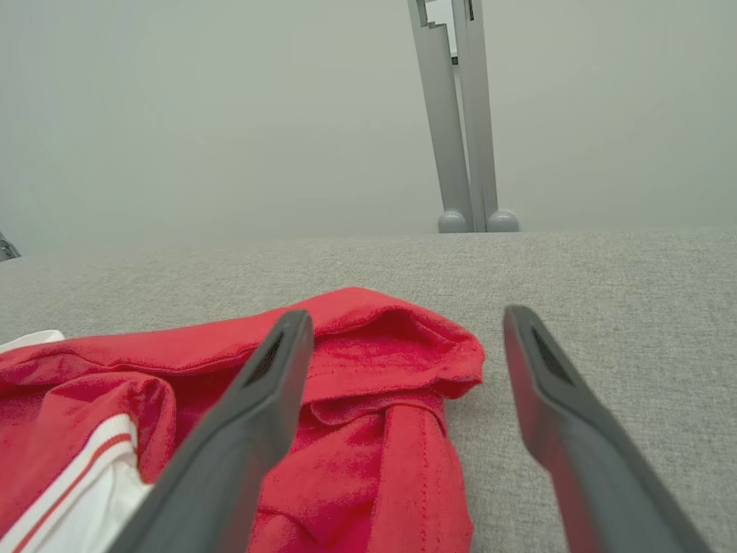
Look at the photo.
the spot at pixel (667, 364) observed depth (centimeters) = 19.4
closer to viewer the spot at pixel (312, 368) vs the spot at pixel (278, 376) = spot at pixel (278, 376)
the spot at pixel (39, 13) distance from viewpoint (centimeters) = 71.0
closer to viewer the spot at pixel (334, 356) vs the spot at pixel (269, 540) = spot at pixel (269, 540)
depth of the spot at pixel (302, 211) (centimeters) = 74.7
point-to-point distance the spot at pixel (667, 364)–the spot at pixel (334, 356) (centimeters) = 13.8
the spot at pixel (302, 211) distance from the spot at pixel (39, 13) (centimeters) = 48.0
